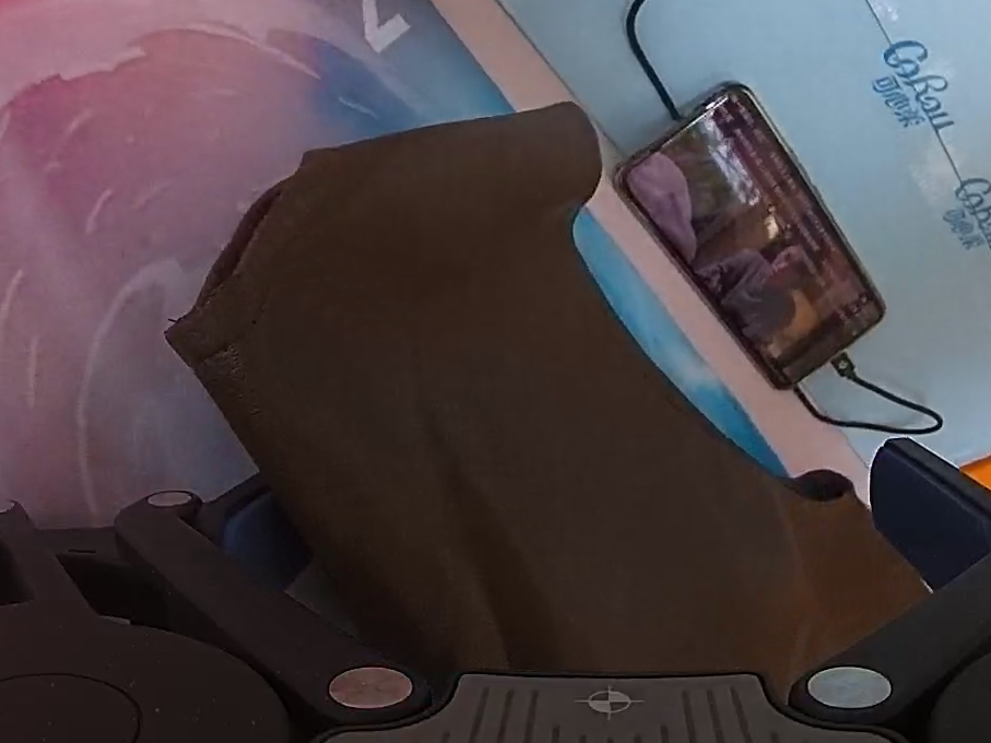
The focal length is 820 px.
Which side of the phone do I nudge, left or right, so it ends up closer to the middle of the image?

right

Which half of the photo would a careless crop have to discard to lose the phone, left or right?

right

